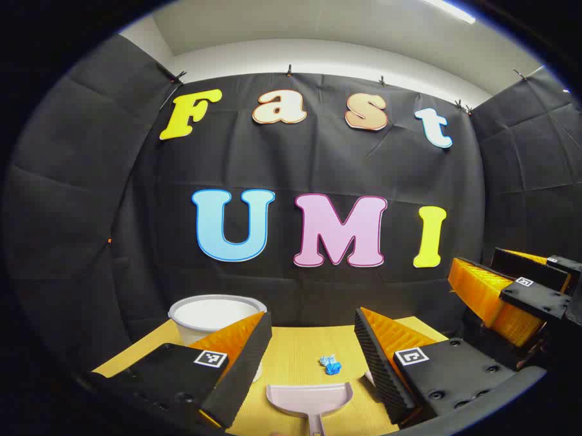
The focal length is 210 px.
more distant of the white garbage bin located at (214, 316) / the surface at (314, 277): the surface at (314, 277)
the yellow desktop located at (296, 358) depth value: 0.508 metres
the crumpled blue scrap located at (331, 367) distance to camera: 0.422 metres
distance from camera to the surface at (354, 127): 0.801 metres
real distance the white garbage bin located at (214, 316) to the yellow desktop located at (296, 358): 0.296 metres
